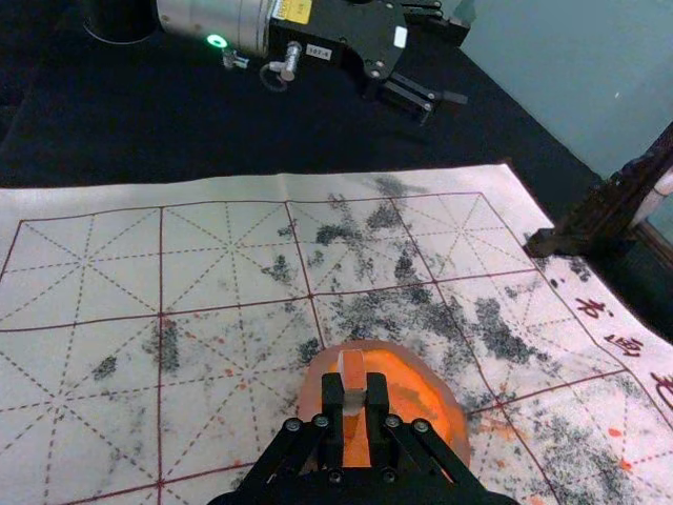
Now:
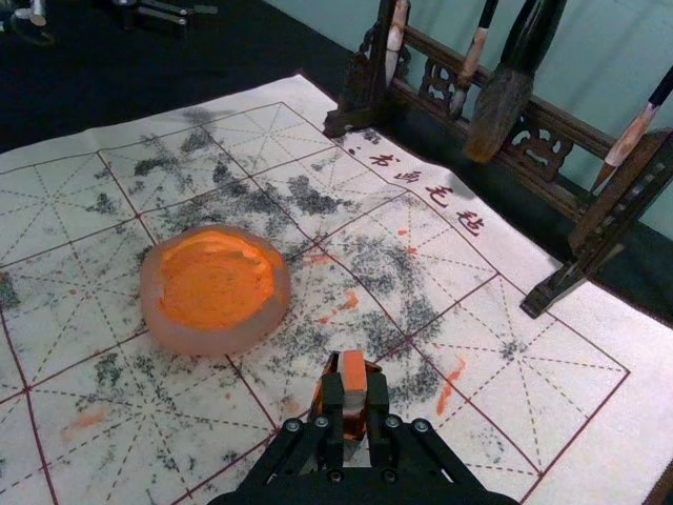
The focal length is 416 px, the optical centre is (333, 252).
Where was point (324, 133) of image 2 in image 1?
[524, 248]
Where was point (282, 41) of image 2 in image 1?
[489, 116]
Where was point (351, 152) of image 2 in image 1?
[554, 283]
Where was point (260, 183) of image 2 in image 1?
[444, 295]
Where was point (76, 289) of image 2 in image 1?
[233, 371]
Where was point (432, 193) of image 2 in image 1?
[659, 384]
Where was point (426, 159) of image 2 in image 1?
[651, 327]
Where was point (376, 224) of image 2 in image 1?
[581, 407]
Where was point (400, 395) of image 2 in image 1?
out of view
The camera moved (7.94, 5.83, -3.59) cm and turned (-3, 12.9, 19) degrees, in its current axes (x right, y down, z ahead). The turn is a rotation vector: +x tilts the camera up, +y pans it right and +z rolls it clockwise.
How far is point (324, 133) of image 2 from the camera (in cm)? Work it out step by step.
In image 1: (524, 248)
Lens distortion: small
With the camera's turn undone = (524, 248) rotated by (3, -12.9, -19) degrees = (408, 184)
Parallax in x = 408 − 324 = 84 px
Pixels from centre = 408 − 333 = 75 px
Depth = (focal length × move right − pixels from centre × move ahead) / parallax = (416 × 7.94 − 75 × (-3.59)) / 84 = (3303.04 − (-269.25)) / 84 = 3572.29 / 84 = 42.5 cm
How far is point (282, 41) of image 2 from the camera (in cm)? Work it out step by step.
In image 1: (489, 116)
Lens distortion: small
With the camera's turn undone = (489, 116) rotated by (3, -12.9, -19) degrees = (339, 71)
Parallax in x = 339 − 282 = 57 px
Pixels from centre = 339 − 333 = 6 px
Depth = (focal length × move right − pixels from centre × move ahead) / parallax = (416 × 7.94 − 6 × (-3.59)) / 57 = (3303.04 − (-21.54)) / 57 = 3324.58 / 57 = 58.3 cm
